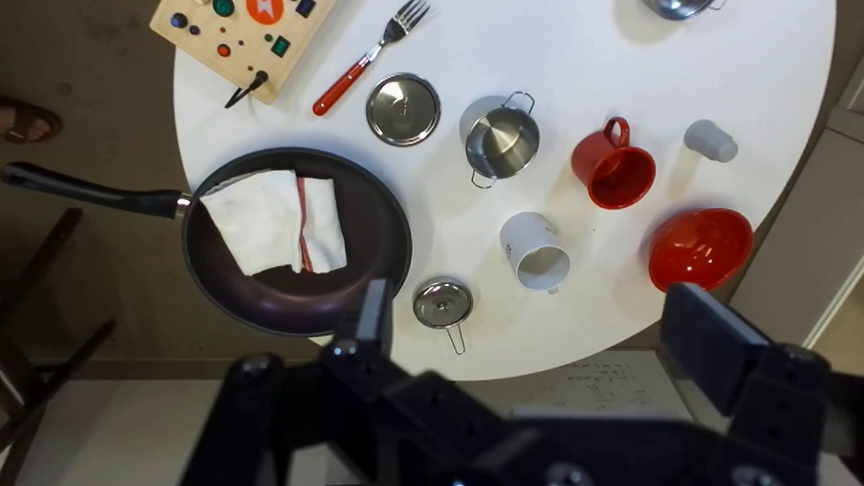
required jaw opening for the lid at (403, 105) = 3.8 inches
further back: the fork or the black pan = The black pan
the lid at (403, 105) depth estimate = 25.6 inches
